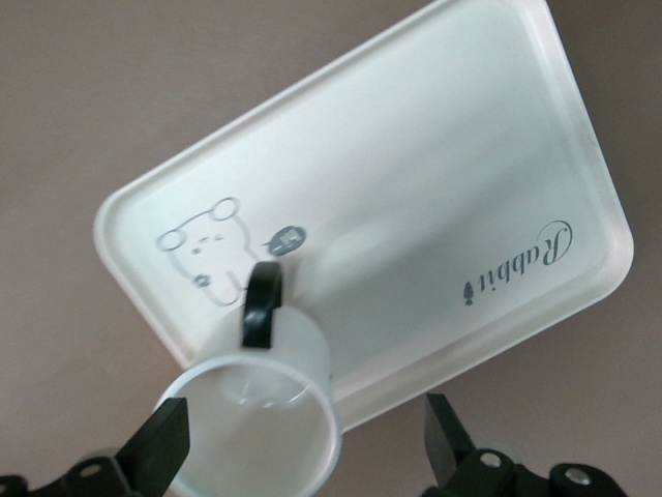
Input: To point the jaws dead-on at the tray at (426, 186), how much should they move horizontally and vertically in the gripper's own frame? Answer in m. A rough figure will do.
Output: The gripper should go 0.07m to the right and 0.10m up.
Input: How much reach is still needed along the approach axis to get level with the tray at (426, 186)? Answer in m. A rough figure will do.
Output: That'd be 0.10m.
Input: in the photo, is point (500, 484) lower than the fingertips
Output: Yes.
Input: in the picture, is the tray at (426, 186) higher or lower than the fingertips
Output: The tray at (426, 186) is higher in the picture.
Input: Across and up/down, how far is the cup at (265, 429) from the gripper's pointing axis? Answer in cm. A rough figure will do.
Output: To center the cup at (265, 429) on the tool axis, the gripper moves 4cm to the left and 7cm down.
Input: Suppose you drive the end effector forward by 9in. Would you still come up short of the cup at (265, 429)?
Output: No
